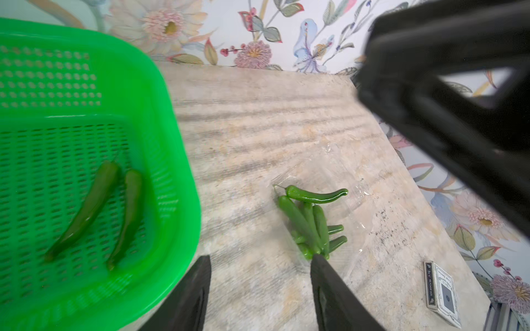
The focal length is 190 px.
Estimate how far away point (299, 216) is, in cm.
28.7
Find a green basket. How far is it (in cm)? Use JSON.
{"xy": [87, 109], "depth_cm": 24.2}
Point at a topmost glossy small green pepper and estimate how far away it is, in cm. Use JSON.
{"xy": [295, 193], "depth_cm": 30.0}
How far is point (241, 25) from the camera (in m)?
0.344
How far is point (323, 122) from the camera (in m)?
0.482
